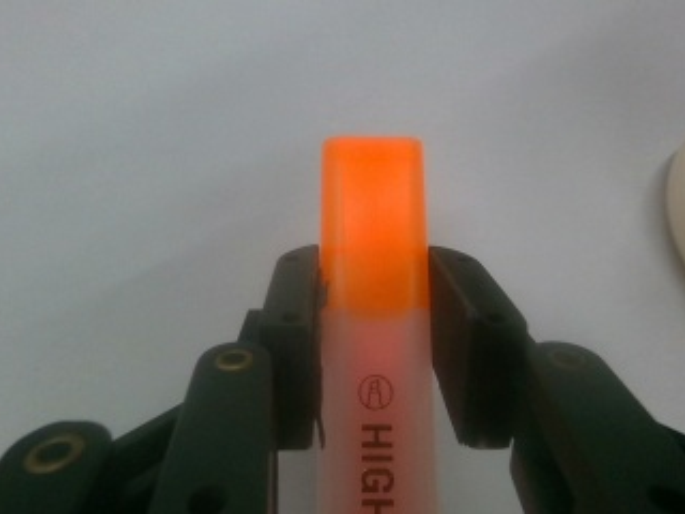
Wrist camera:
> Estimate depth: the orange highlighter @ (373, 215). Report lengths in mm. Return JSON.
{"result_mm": 94}
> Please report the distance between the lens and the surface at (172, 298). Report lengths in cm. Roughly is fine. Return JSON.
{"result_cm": 14}
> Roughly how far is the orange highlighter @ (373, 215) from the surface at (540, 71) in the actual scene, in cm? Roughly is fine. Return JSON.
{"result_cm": 14}
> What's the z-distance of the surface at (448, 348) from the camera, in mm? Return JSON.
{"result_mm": 85}
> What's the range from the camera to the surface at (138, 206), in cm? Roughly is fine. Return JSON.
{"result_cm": 15}
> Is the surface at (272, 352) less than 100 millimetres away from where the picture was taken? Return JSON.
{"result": true}
